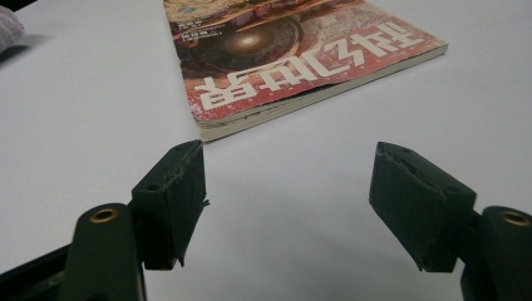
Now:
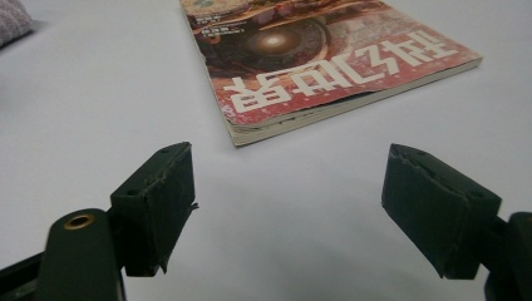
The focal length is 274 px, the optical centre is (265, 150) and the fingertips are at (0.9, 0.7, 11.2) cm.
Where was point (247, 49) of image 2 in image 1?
[222, 50]
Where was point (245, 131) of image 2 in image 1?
[211, 127]
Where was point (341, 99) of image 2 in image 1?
[305, 92]
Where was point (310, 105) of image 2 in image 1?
[273, 100]
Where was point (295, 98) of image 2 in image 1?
[261, 93]
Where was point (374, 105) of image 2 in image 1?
[340, 96]
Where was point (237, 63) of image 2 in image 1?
[211, 64]
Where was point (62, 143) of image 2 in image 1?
[52, 147]
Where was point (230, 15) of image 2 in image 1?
[210, 19]
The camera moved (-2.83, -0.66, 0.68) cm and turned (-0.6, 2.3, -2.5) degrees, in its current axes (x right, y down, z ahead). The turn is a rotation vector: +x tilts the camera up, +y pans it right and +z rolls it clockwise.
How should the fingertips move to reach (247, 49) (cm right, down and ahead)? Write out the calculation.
In image 1: (222, 50)
Lens distortion: small
Without the rotation = (222, 50) rotated by (0.6, -2.3, 2.5) degrees = (215, 44)
Parallax in x = 215 - 247 = -32 px
Pixels from centre = 215 - 265 = -50 px
Depth = (focal length · move right - pixels from centre · move ahead) / parallax = (274 · (-2.83) - (-50) · 0.68) / (-32) = (-775.42 - (-34)) / (-32) = -741.42 / (-32) = 23.2 cm
Right of the camera = (x - centre x) · depth / focal length = (247 - 265) · 23.2 / 274 = -1.5 cm
Down from the camera = (y - centre y) · depth / focal length = (49 - 150) · 23.2 / 274 = -8.6 cm
From the fingertips = (right, down, depth) - fingertips = (-1.5, -8.6, 23.2) - (0.9, 0.7, 11.2) = (-2.4, -9.3, 12.0) cm
Between the fingers? no
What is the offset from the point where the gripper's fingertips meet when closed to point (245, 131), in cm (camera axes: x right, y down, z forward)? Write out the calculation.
In image 1: (211, 127)
Lens distortion: small
Without the rotation = (211, 127) rotated by (0.6, -2.3, 2.5) degrees = (201, 121)
Parallax in x = 201 - 245 = -44 px
Pixels from centre = 201 - 265 = -64 px
Depth = (focal length · move right - pixels from centre · move ahead) / parallax = (274 · (-2.83) - (-64) · 0.68) / (-44) = (-775.42 - (-43.52)) / (-44) = -731.9 / (-44) = 16.6 cm
Right of the camera = (x - centre x) · depth / focal length = (245 - 265) · 16.6 / 274 = -1.2 cm
Down from the camera = (y - centre y) · depth / focal length = (131 - 150) · 16.6 / 274 = -1.2 cm
From the fingertips = (right, down, depth) - fingertips = (-1.2, -1.2, 16.6) - (0.9, 0.7, 11.2) = (-2.1, -1.9, 5.4) cm
Between the fingers? no
